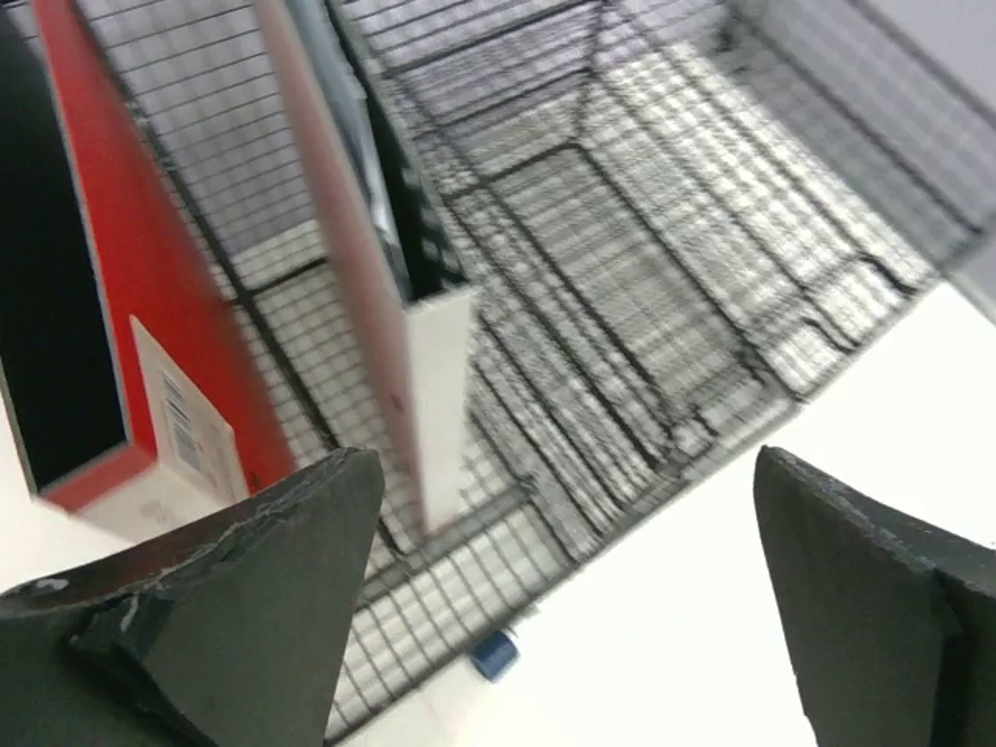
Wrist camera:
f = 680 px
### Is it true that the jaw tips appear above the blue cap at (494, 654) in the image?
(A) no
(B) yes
B

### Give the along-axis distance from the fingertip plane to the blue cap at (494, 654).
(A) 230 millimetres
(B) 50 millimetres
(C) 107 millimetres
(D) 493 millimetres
B

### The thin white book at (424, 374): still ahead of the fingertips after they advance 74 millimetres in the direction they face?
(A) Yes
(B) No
B

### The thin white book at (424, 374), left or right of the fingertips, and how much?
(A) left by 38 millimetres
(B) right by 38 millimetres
A

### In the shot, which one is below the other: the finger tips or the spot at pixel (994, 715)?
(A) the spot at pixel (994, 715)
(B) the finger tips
A

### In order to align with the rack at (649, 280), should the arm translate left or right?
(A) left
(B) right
B

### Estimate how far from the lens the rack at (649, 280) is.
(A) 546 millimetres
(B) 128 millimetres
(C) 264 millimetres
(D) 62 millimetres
A

